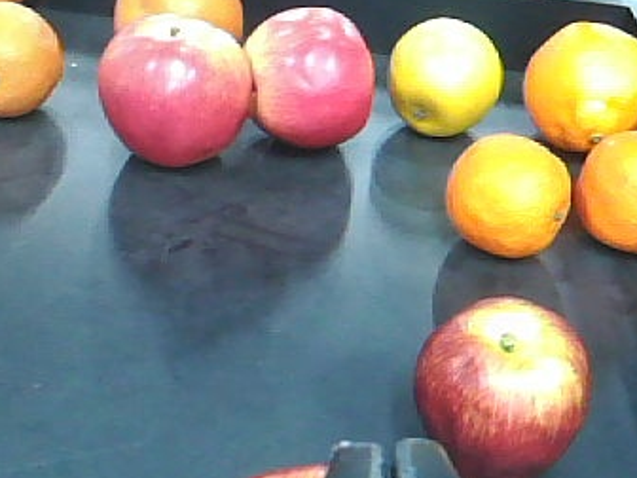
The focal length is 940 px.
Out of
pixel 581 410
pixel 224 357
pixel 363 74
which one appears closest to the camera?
pixel 581 410

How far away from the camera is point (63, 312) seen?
51.0 centimetres

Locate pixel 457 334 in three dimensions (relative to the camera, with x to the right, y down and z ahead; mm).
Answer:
(61, 42, 401)

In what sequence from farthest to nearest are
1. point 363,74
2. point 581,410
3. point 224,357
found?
point 363,74
point 224,357
point 581,410

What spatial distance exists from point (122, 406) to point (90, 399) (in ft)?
0.052

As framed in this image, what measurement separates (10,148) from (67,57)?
0.137 m

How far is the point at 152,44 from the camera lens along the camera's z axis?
22.55 inches

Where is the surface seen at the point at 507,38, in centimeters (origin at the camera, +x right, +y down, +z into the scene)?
(16.8, -17.7, 83.1)

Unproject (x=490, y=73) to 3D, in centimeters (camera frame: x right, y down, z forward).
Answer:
(12.3, -11.8, 67.0)

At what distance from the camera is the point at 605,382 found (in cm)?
50.4

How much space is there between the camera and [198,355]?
1.602 feet

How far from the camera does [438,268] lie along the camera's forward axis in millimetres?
578

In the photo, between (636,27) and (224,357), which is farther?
(636,27)

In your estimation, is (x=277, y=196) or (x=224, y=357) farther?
(x=277, y=196)

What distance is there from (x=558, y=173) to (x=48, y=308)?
29.7 centimetres

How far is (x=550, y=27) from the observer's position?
2.699ft

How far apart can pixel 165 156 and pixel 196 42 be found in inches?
2.87

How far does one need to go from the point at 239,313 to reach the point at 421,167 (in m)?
0.221

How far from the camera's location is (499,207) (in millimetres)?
535

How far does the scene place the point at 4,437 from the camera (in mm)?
432

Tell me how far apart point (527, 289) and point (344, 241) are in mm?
118

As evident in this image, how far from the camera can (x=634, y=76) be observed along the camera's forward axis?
2.161 feet

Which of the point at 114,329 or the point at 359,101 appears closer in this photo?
the point at 114,329
